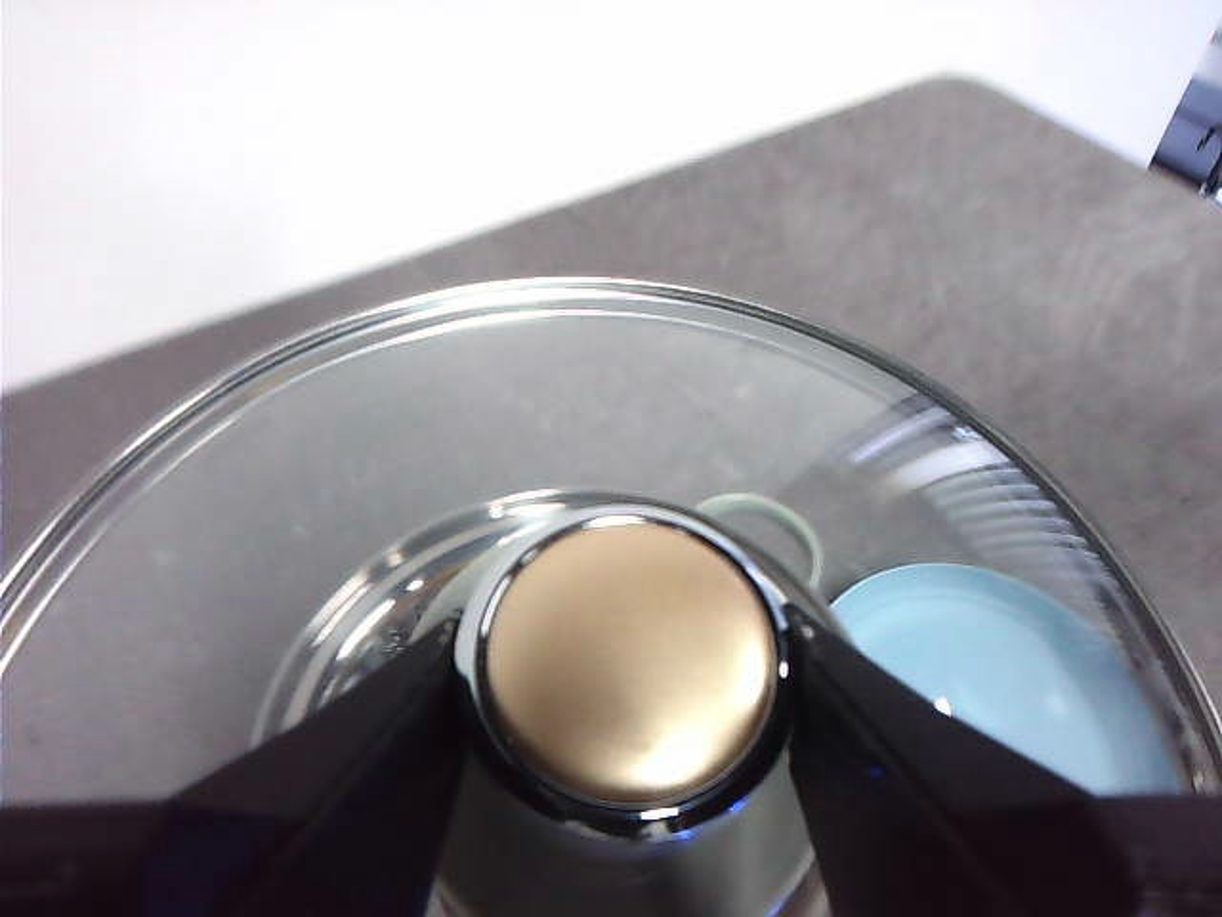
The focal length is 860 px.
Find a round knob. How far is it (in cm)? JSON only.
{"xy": [631, 648], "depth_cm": 10.5}
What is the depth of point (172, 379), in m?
0.645
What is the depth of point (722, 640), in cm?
10.6
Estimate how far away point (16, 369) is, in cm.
62.6
